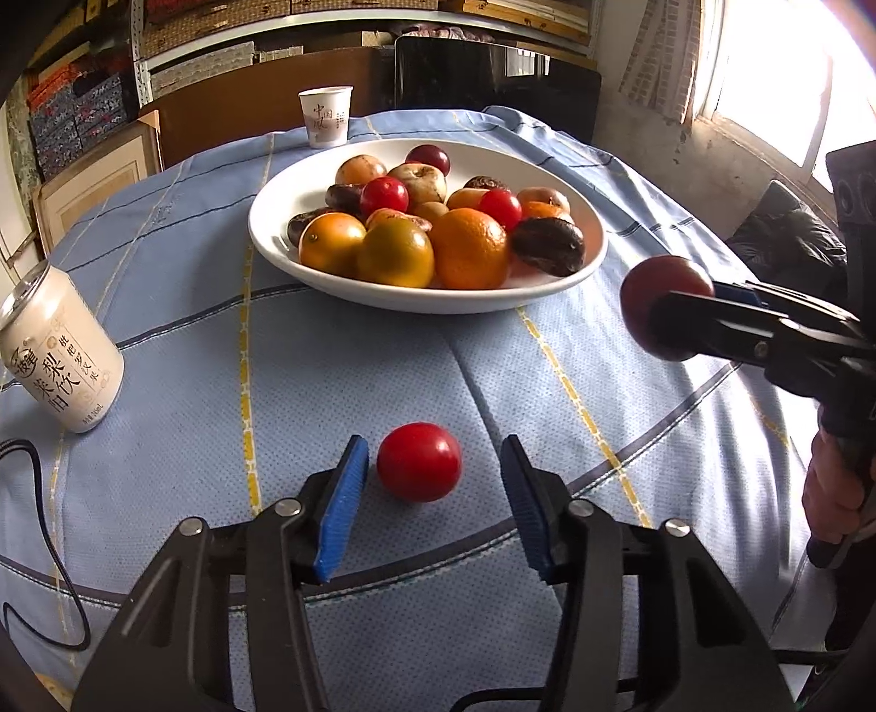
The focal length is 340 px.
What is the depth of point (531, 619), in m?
0.095
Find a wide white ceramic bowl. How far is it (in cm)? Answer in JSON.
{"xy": [564, 285], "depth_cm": 15.5}
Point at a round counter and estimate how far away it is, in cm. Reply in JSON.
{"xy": [340, 373], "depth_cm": 15.8}
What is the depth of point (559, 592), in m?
0.102
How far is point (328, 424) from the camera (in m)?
0.142
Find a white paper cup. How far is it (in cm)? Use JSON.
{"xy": [324, 116], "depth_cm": 33.1}
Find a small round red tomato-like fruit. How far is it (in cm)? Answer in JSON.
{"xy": [419, 461], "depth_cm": 11.0}
